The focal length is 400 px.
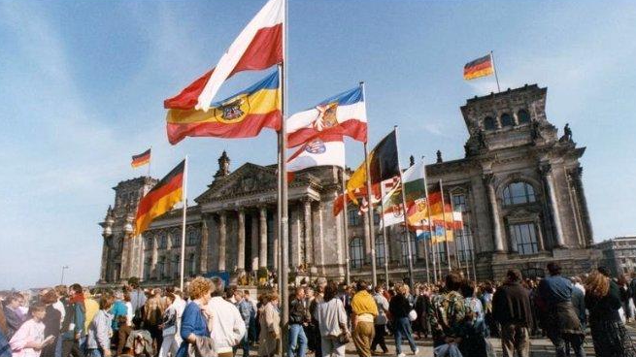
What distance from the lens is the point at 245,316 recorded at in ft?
44.1

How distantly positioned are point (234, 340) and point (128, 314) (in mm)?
7401

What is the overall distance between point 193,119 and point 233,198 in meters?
38.5

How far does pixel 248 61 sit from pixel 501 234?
3283cm

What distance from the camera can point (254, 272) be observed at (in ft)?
146

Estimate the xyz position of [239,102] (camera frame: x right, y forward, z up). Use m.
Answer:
(-2.09, 10.74, 2.03)

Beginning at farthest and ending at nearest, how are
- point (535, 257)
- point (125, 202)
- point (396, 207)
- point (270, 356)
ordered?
point (125, 202)
point (535, 257)
point (396, 207)
point (270, 356)

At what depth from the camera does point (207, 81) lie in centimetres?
1001

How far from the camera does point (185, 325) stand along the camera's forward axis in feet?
20.3

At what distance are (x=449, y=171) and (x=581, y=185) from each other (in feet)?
36.9

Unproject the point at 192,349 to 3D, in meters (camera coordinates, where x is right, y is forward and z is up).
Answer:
(-1.96, 6.35, -2.68)

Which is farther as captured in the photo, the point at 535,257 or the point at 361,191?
the point at 535,257

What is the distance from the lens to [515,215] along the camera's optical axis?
36.3 m

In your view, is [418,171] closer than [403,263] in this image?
Yes

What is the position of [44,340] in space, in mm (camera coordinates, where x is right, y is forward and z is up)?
(-5213, 7736, -3095)

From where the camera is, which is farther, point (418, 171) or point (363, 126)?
point (418, 171)

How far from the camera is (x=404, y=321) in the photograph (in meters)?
12.1

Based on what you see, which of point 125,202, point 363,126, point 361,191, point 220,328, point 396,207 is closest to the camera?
point 220,328

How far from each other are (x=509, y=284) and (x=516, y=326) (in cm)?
90

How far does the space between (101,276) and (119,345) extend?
5596 cm

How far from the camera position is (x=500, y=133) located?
128ft

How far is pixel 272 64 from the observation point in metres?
10.3

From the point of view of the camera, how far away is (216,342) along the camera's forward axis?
6614mm
